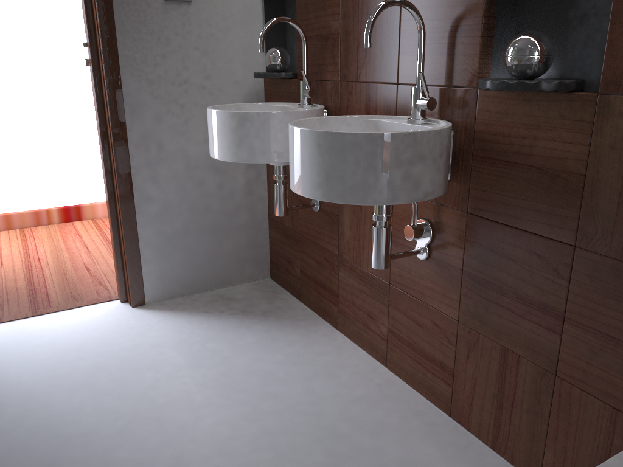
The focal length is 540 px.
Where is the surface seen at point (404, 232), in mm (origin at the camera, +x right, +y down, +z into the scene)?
(272, -3, 1570)

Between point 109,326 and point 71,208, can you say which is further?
point 71,208

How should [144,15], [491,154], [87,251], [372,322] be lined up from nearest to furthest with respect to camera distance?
[491,154] → [372,322] → [144,15] → [87,251]

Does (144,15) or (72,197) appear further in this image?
(72,197)

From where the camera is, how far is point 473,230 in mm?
1410

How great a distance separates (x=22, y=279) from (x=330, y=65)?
1.87m

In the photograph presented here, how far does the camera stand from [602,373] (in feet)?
3.76

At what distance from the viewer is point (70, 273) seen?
108 inches

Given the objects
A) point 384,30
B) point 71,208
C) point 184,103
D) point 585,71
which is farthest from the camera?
point 71,208

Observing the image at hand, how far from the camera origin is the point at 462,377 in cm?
154

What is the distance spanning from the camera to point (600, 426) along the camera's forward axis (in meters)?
1.17

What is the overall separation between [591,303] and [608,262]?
0.33 feet

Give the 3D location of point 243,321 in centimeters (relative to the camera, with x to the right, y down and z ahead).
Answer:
(-28, 36, 222)

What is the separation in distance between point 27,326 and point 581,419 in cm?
201

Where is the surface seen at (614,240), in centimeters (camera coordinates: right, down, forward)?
(61, 1, 108)

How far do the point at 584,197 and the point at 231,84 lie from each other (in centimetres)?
160

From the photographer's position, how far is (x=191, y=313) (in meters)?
2.30

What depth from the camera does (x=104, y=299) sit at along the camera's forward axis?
7.96ft

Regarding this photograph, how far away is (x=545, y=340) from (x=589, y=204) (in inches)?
13.6

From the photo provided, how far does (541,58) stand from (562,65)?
15 centimetres

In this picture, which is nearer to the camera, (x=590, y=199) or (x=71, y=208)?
(x=590, y=199)

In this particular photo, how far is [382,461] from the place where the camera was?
1439 millimetres

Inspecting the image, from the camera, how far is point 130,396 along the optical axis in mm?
1726
